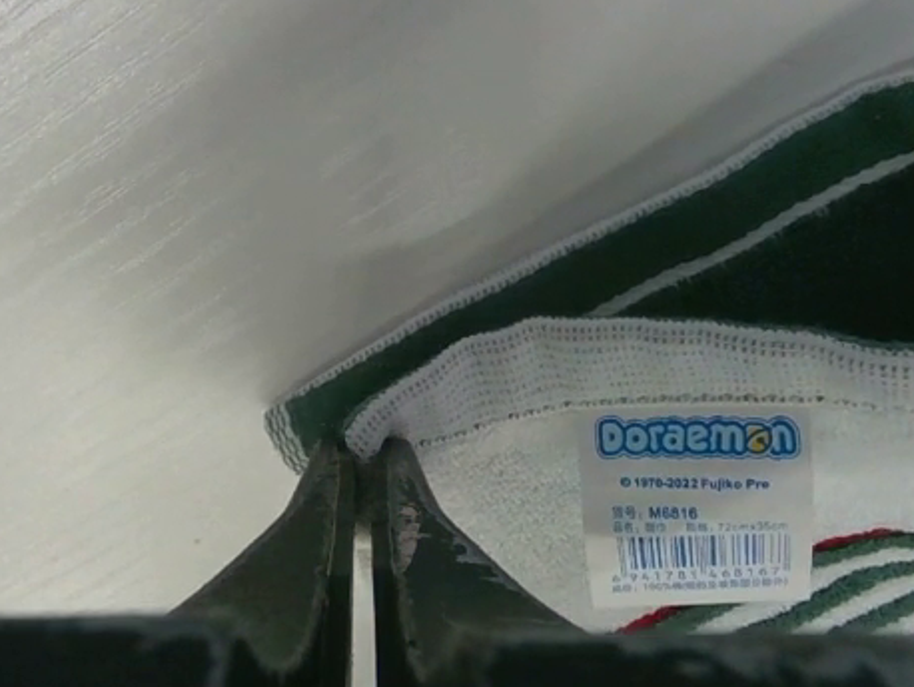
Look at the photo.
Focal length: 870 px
the white label physical width - 4 cm
